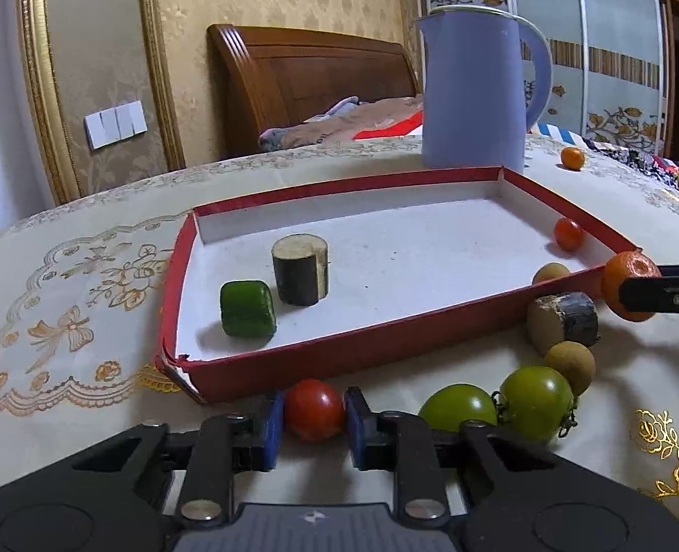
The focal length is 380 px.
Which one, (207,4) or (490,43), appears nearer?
(490,43)

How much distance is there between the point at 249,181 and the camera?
0.484m

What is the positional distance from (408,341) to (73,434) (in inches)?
7.15

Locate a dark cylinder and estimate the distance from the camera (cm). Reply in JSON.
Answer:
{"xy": [301, 270], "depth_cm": 22.5}

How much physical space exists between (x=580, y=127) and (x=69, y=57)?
12.289ft

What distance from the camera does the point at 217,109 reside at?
115.8cm

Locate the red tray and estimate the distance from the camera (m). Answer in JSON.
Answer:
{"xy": [318, 359], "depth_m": 0.170}

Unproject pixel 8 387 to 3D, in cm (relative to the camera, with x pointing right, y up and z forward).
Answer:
(-21.9, -7.0, 17.4)

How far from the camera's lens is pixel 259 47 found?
116.7cm

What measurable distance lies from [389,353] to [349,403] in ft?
0.187

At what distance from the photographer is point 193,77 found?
3.385 ft

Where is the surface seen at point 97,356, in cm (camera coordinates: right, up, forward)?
(-15.3, -4.9, 20.3)

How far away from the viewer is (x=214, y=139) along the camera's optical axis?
1168 millimetres

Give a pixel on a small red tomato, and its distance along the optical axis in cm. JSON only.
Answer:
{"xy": [315, 410], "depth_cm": 13.3}

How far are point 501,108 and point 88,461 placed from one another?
51.8cm

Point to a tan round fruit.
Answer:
(551, 274)

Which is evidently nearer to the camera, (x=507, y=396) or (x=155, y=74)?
(x=507, y=396)

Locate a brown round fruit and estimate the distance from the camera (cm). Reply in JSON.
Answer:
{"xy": [570, 367], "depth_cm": 15.6}

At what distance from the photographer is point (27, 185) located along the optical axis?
2.257ft

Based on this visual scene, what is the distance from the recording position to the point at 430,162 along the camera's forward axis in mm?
505

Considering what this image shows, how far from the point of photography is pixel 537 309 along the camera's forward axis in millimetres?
190

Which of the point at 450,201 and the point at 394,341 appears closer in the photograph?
the point at 394,341

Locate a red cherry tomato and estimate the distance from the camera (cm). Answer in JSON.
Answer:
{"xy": [569, 234], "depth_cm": 28.1}
